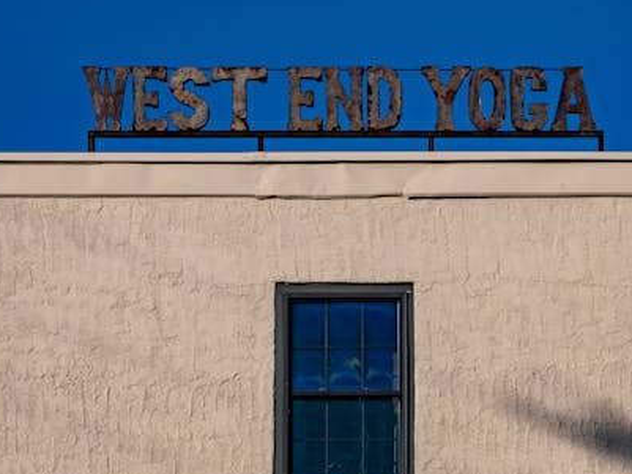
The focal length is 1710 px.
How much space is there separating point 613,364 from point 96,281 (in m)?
4.52

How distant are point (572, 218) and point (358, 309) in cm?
203

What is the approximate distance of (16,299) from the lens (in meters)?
14.8

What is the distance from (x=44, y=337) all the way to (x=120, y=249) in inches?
39.3

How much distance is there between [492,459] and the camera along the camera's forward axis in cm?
1462

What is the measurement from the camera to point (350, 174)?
48.7 feet

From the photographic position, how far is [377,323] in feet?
48.5

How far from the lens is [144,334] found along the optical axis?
14.7 m

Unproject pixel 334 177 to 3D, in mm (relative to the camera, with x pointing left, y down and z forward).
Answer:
(-164, -521, 14839)

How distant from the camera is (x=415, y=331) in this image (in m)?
14.7

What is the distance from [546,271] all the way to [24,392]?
4624 mm

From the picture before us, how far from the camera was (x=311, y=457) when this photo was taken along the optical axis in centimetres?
1469

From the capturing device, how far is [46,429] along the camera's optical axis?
48.3ft

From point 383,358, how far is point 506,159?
2.03m

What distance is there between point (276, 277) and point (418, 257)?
124 cm

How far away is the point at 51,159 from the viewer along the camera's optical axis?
14907mm

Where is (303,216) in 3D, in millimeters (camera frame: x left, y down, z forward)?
(109, -178, 14807)

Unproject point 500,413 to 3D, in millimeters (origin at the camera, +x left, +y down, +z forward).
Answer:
(-1583, 1516, 14648)
